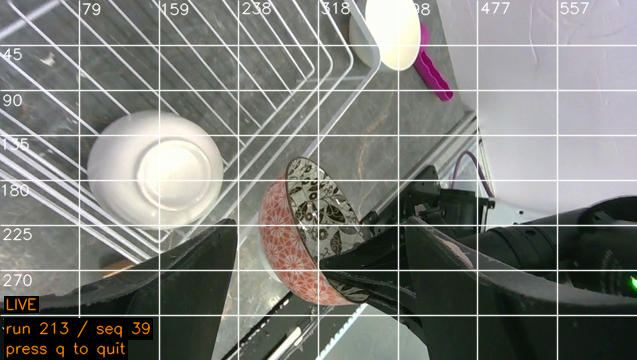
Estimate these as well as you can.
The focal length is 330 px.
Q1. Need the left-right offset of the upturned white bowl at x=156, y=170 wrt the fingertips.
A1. Looks like 129 mm to the left.

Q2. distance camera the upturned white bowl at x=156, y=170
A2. Looks like 254 mm.

